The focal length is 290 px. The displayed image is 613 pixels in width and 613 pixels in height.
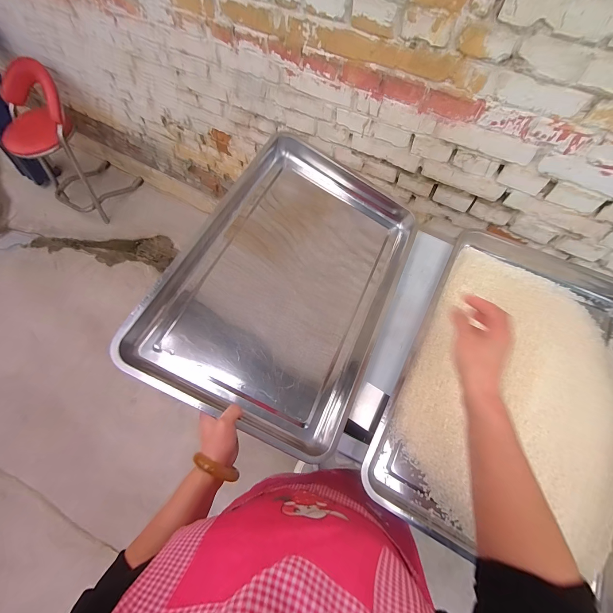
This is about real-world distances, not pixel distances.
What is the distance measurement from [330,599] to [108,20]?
69.89 inches

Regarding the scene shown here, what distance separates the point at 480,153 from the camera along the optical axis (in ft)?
2.535

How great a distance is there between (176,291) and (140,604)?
403 mm

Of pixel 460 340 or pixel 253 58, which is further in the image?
pixel 253 58

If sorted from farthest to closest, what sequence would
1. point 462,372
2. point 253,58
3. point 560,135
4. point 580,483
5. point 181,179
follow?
point 181,179 → point 253,58 → point 560,135 → point 580,483 → point 462,372

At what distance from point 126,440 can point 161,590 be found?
157.0 cm

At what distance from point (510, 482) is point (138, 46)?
1.738 meters

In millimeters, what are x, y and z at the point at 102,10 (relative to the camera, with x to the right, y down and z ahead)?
(-779, -1128, 1089)

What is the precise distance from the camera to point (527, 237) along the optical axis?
88.3cm

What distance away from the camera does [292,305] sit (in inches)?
23.12

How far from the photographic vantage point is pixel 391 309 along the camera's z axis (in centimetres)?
62.8

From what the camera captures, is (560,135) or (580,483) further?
(560,135)

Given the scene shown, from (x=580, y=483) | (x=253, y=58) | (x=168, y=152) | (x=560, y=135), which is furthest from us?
(x=168, y=152)

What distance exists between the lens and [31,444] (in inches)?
59.67

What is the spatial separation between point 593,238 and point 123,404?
2042mm

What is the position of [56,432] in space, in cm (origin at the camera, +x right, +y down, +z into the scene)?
(-135.2, 68.4, 154.5)

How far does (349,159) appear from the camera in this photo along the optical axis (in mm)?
1012

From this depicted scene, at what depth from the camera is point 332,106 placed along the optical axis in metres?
0.892

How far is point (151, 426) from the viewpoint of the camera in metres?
1.500

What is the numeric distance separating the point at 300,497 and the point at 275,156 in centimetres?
67.5

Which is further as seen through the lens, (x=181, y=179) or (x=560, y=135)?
(x=181, y=179)

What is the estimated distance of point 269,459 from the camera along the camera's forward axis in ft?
4.284

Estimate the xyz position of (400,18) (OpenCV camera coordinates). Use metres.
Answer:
(0.212, -0.652, 0.648)
